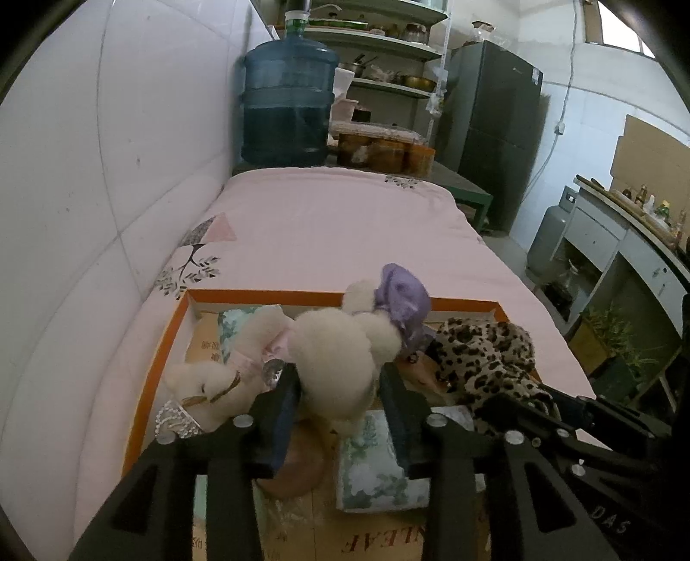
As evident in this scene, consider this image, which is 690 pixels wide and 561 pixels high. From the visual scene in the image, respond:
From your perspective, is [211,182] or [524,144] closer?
[211,182]

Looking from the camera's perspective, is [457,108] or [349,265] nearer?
[349,265]

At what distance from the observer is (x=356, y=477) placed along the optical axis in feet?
0.320

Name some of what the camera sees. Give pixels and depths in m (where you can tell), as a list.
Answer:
- purple bow (405, 300): 0.141 m
- blue water jug (286, 103)
- fridge (496, 125): 1.272 m
- bead string (178, 420)
- pink bed (327, 224): 0.391 m
- white tiled wall (86, 172)

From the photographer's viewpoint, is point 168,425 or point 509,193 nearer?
point 168,425

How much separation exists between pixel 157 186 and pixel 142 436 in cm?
30.7

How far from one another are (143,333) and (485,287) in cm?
40.6

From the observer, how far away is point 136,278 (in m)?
0.242

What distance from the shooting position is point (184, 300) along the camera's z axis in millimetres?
195

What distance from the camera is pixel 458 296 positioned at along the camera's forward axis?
296 millimetres

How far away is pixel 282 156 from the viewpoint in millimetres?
649

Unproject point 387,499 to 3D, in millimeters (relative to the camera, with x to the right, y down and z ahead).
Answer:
(21, 90, 95)

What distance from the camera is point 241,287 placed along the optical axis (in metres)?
0.263

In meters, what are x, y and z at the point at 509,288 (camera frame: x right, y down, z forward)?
(0.247, -0.019, 0.331)

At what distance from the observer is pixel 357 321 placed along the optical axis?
0.410 feet

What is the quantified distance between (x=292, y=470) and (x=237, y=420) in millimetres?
56

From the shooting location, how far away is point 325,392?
0.343 ft

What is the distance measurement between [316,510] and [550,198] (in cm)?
222.7
